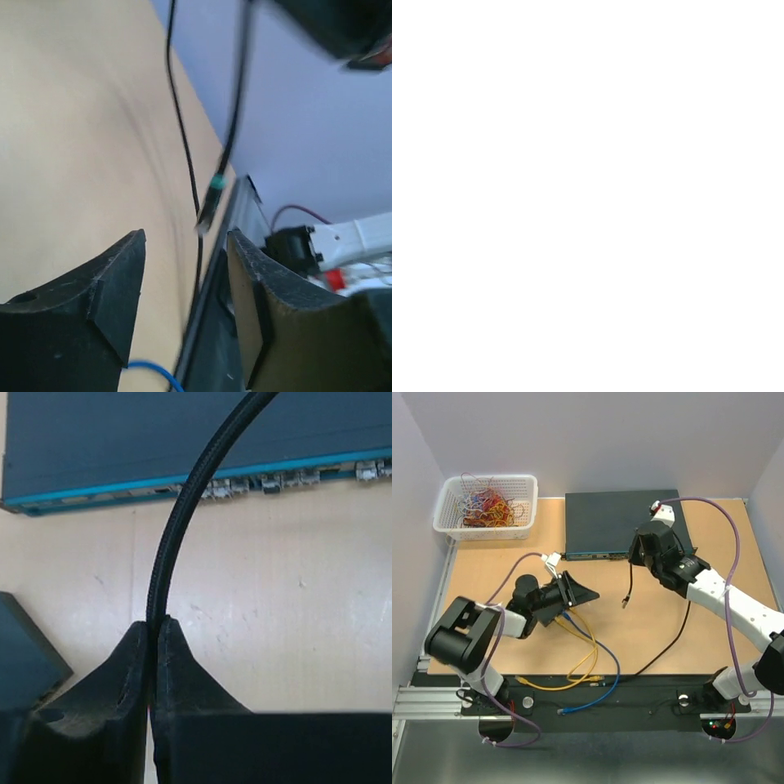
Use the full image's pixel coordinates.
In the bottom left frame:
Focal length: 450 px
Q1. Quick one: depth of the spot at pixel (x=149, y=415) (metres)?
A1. ~0.347 metres

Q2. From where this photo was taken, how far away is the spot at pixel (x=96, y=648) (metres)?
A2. ~0.379 metres

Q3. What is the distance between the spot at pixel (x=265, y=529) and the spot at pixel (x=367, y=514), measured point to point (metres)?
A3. ~0.076 metres

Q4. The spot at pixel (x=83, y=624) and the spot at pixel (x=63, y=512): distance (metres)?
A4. ~0.104 metres

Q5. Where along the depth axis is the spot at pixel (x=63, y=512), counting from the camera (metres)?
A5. ~0.403 metres

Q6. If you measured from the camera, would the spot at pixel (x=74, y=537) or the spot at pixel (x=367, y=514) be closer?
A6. the spot at pixel (x=367, y=514)

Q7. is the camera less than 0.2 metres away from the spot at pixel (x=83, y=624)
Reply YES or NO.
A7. NO

